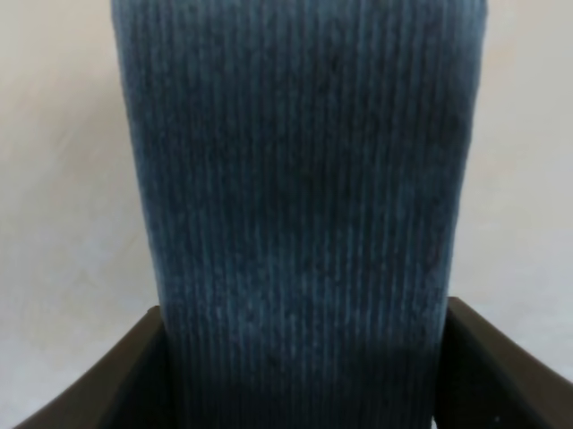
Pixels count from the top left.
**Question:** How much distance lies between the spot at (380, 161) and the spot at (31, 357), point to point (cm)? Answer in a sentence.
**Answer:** The actual distance between the spot at (380, 161) and the spot at (31, 357) is close to 31.5 cm.

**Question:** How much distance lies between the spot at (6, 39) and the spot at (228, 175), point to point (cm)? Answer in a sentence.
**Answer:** The actual distance between the spot at (6, 39) and the spot at (228, 175) is close to 23.8 cm.

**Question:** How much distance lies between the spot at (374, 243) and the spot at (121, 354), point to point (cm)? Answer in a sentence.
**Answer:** The actual distance between the spot at (374, 243) and the spot at (121, 354) is close to 4.7 cm.

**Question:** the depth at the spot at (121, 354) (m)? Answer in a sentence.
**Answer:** The estimated depth of the spot at (121, 354) from the camera is 0.095 m.

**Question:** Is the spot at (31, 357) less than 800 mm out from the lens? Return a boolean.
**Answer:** True

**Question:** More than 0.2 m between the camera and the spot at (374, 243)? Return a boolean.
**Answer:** False

